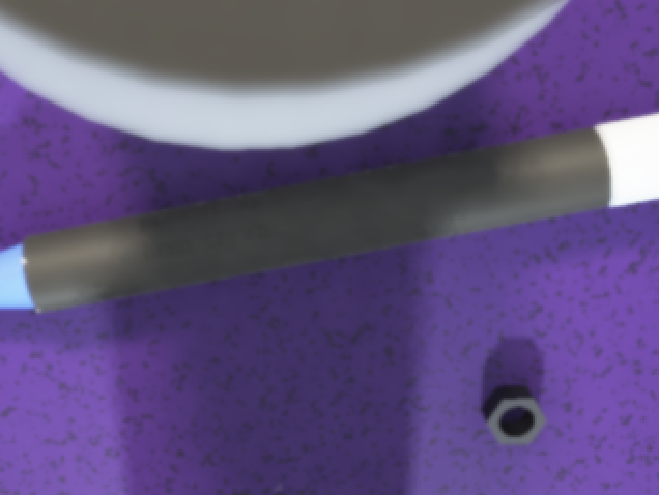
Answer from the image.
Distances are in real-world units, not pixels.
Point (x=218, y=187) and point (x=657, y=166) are 0.07 m apart.
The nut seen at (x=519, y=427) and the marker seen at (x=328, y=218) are 0.06 m apart.
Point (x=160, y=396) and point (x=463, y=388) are 0.06 m apart.
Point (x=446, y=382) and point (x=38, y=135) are 0.09 m apart.
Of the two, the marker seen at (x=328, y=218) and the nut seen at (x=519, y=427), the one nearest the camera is the marker.
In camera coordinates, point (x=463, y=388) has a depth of 0.19 m.
